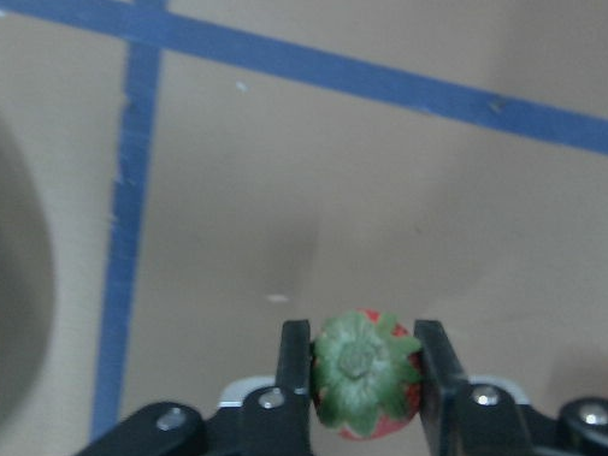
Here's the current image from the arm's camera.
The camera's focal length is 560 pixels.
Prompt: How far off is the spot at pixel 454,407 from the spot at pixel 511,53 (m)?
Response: About 0.099 metres.

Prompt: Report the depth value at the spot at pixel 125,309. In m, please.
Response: About 0.187 metres.

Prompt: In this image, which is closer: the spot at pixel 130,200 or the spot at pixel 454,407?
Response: The spot at pixel 454,407.

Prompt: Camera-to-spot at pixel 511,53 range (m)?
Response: About 0.155 metres.

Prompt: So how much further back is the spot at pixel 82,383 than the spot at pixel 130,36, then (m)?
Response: About 0.040 metres.

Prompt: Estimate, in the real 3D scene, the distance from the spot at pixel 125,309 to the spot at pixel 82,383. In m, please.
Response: About 0.034 metres.

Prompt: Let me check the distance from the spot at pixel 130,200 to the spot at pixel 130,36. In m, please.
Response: About 0.048 metres.

